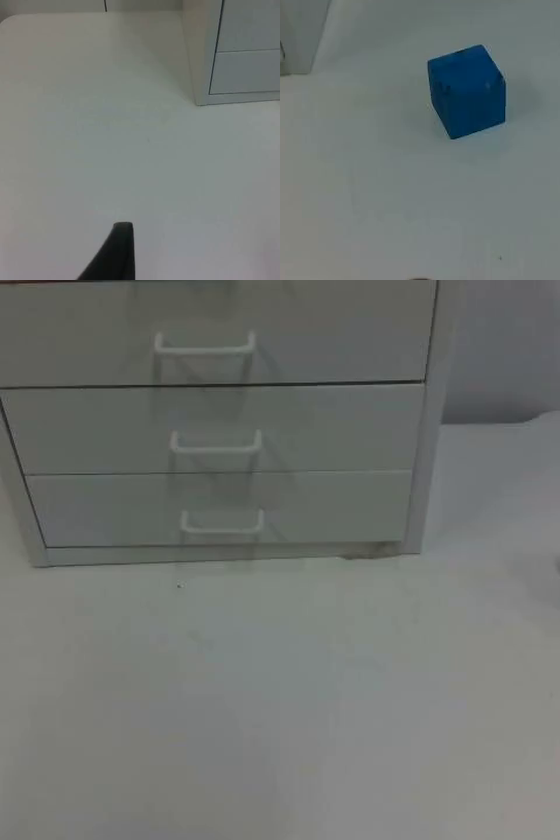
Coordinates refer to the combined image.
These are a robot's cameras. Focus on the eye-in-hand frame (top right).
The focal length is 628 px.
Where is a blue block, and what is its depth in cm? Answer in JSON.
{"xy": [467, 91], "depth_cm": 48.8}
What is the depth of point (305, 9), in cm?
56.9
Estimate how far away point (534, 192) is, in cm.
48.3
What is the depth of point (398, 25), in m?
0.623
